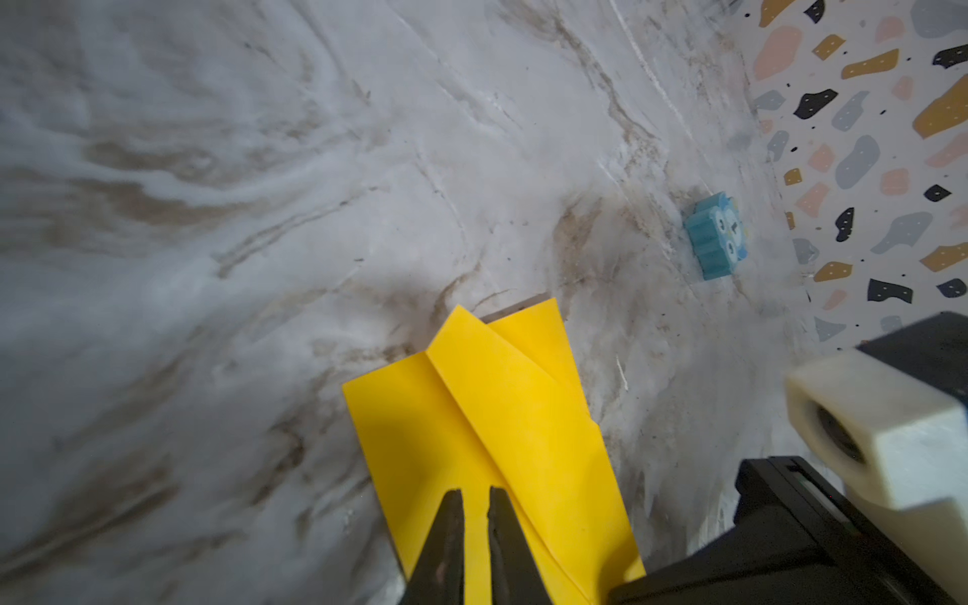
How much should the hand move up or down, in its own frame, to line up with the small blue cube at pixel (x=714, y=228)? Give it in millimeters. Move the gripper 31 mm up.
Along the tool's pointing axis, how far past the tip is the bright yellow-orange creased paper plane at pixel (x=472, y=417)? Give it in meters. Around 0.030 m to go.
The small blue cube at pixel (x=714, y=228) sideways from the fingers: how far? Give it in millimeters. About 179 mm right.
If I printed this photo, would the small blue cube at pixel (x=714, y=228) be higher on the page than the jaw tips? Yes.
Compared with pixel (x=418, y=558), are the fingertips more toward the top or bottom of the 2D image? The fingertips are closer to the top edge than pixel (x=418, y=558).
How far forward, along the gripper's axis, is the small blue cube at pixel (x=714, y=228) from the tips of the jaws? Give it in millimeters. Approximately 189 mm.
